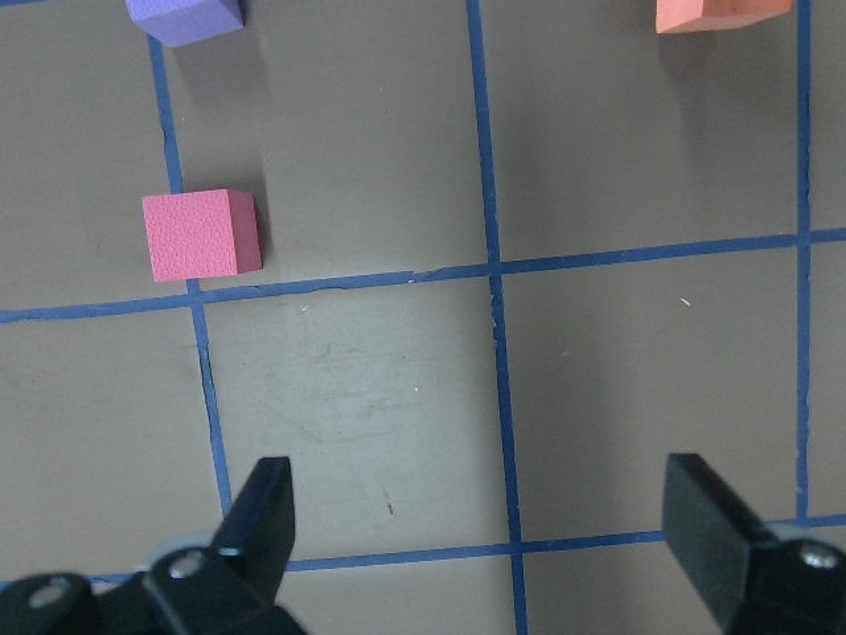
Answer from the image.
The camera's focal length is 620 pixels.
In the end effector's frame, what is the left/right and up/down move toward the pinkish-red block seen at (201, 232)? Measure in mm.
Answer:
left: 178 millimetres, up: 39 millimetres
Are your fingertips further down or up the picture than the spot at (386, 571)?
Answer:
up
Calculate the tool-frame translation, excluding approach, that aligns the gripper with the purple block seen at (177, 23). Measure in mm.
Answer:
left: 194 millimetres, up: 180 millimetres
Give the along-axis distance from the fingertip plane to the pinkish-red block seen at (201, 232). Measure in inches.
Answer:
10.9 inches
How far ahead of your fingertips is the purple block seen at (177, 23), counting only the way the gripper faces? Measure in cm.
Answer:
30.3 centimetres
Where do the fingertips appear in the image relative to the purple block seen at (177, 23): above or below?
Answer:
below
